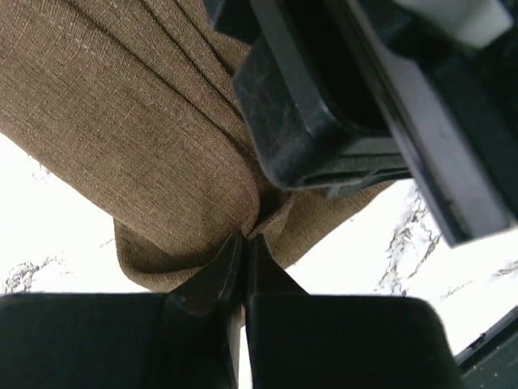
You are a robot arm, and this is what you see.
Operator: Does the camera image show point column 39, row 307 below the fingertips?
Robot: yes
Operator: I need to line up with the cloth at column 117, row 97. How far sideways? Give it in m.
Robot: 0.057 m to the left
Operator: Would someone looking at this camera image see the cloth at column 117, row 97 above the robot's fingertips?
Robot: yes
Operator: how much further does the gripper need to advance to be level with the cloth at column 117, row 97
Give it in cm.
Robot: 4.2 cm
